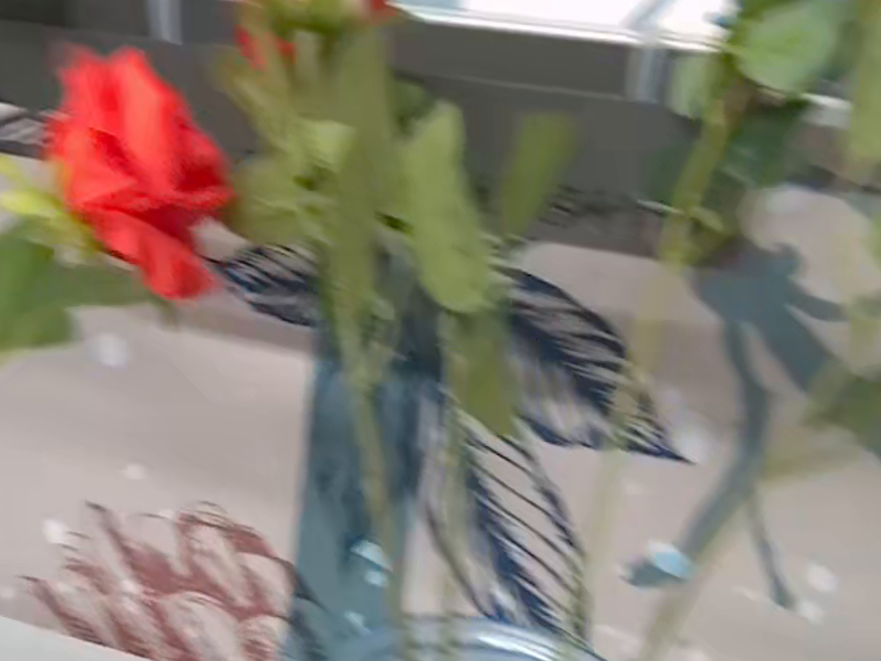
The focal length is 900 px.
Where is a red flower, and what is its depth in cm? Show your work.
Pixel: (143, 173)
Edge pixels: (81, 219), (200, 131)
Size in the image = sqrt((200 - 81)^2 + (219 - 131)^2) = 148 px
Real size: about 5.0 cm
Distance from the camera = focal length * real size / size in the image = 900 * 5.0 / 148 = 30.4 cm
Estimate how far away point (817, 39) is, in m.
0.295
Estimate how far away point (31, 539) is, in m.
0.679
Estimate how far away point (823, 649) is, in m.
0.546
